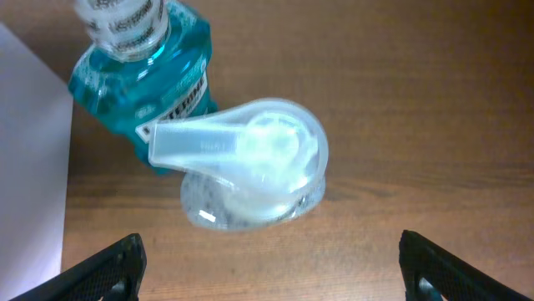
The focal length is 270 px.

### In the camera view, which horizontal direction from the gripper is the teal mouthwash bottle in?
left

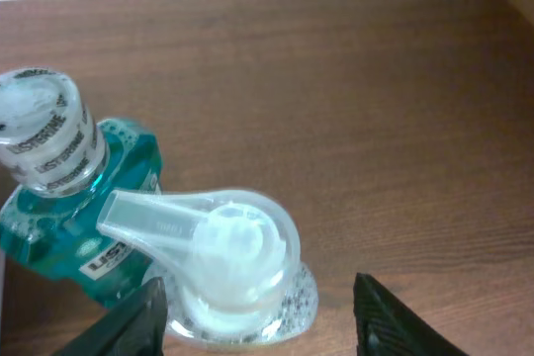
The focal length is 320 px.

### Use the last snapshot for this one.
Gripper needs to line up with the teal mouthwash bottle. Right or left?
left

